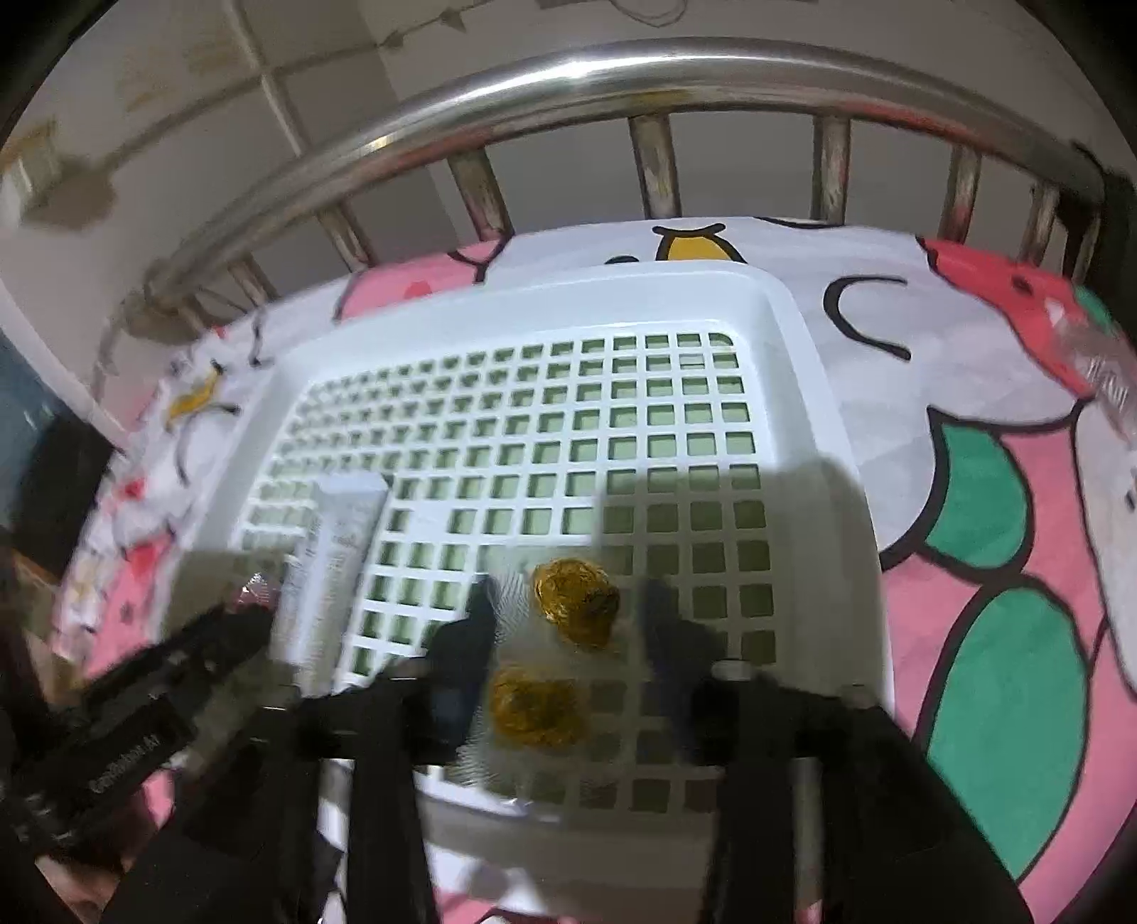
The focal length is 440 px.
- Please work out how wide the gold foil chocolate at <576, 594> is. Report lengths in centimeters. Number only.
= 2.7
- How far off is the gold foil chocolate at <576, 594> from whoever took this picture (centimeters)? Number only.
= 12.6
